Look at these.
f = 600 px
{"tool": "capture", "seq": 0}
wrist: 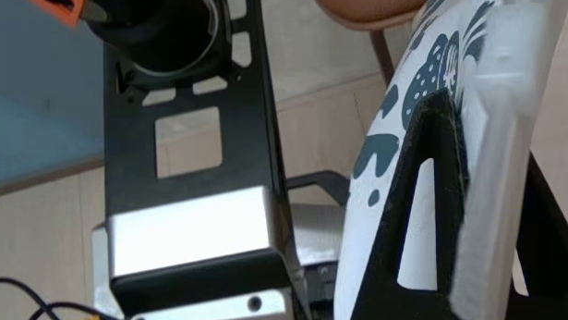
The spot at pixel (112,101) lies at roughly 60.5 centimeters from the camera.
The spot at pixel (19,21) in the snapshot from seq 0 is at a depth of 108.7 centimeters.
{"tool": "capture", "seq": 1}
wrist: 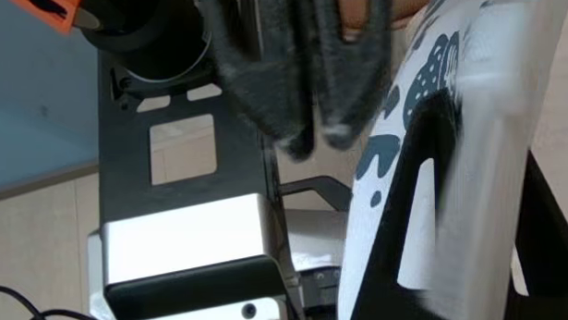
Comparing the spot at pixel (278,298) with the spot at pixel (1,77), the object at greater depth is the spot at pixel (1,77).
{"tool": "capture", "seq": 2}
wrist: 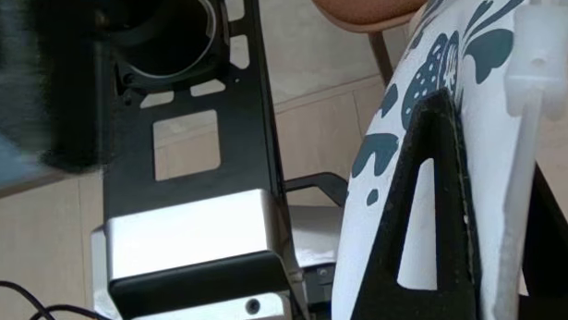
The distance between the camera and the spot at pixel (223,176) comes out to 54.0 centimeters.
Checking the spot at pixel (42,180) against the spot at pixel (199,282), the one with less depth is the spot at pixel (199,282).
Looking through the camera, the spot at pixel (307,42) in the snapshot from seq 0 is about 136.4 centimeters away.
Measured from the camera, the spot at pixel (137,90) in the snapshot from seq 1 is 58.3 centimeters away.
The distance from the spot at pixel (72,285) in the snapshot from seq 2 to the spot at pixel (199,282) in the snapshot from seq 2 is 93.9 centimeters.
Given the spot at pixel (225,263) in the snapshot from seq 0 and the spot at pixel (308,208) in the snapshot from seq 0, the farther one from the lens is the spot at pixel (308,208) in the snapshot from seq 0.
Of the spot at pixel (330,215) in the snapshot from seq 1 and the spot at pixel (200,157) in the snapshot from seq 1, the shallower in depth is the spot at pixel (200,157) in the snapshot from seq 1.
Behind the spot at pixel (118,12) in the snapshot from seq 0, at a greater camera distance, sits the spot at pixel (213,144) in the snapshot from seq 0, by 10.4 centimeters.
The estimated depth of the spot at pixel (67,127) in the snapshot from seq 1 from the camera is 123.7 centimeters.
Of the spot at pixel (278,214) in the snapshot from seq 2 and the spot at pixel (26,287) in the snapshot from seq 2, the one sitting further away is the spot at pixel (26,287) in the snapshot from seq 2.
